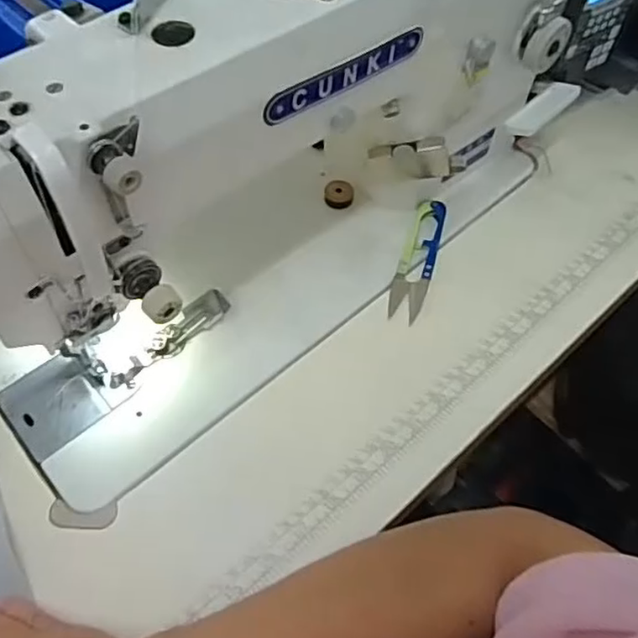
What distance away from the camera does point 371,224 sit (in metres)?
0.522

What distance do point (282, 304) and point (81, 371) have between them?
15.3cm

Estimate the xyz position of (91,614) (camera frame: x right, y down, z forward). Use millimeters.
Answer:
(-133, 171, 369)

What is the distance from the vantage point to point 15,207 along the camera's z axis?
0.262 m

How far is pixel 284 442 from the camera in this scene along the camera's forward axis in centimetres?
42.5

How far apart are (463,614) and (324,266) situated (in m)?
0.278

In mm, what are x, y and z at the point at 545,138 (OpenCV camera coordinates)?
(207, -167, 584)

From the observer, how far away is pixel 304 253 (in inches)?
20.03

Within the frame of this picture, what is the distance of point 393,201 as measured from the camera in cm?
52.9

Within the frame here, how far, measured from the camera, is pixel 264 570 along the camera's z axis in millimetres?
375

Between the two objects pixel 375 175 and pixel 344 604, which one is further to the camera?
pixel 375 175

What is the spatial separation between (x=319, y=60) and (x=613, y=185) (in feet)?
1.124

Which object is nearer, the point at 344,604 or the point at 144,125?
the point at 144,125

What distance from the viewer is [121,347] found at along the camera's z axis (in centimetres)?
44.4

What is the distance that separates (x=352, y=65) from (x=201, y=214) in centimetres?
20.6

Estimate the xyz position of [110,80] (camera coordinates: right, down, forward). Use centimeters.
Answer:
(-9.6, -11.0, 28.0)

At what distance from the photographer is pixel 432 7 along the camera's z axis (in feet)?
1.196

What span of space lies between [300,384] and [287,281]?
0.307ft

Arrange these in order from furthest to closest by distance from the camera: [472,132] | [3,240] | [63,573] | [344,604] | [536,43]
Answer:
[472,132], [536,43], [63,573], [344,604], [3,240]

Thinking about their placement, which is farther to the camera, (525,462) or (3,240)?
(525,462)

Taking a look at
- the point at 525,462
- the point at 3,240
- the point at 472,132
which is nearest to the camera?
the point at 3,240

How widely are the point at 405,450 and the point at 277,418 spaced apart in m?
0.086

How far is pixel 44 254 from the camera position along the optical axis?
0.947 feet
